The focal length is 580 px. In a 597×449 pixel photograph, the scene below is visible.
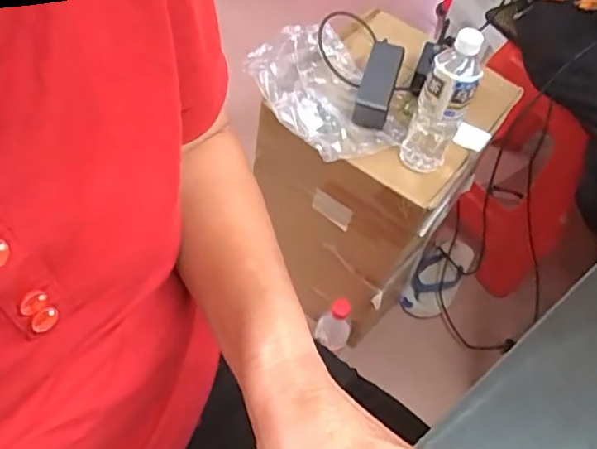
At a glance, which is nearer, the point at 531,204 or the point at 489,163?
the point at 531,204

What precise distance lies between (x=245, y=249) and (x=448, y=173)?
0.576m

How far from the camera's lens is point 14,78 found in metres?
0.217

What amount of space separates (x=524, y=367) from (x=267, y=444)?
0.671 feet

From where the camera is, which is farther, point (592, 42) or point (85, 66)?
point (592, 42)

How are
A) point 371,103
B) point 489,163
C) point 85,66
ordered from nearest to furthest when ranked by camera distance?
1. point 85,66
2. point 371,103
3. point 489,163

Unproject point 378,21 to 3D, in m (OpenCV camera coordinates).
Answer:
(0.134, -0.339, 0.970)

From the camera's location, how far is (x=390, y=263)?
0.874m

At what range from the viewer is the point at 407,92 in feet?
3.014

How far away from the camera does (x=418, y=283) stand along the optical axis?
4.020ft

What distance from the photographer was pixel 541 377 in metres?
0.358

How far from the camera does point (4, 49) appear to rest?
210 millimetres

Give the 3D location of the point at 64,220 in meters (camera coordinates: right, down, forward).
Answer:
(-0.103, -0.002, 0.256)

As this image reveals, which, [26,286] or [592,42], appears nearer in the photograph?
[26,286]

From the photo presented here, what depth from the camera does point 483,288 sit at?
1227mm

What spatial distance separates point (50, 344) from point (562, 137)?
0.828 metres

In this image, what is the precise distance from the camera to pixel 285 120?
806mm

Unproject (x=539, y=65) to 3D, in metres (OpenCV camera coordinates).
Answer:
(0.379, -0.250, 0.909)

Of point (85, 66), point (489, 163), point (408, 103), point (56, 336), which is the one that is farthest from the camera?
point (489, 163)

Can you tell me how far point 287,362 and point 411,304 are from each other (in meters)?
1.004

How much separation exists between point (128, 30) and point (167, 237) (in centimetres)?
11.7

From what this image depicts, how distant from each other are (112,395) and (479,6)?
53.15 inches

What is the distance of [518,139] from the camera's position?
1.009m
